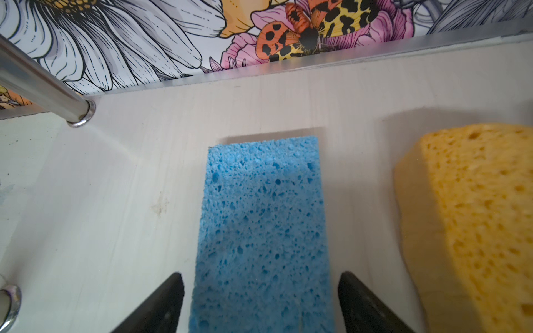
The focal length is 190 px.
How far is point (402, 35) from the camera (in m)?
0.253
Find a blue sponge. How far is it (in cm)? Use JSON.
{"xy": [263, 287], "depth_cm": 9.8}
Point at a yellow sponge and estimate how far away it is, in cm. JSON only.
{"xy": [463, 177], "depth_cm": 8.2}
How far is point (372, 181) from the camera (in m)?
0.120
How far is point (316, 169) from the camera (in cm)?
11.4
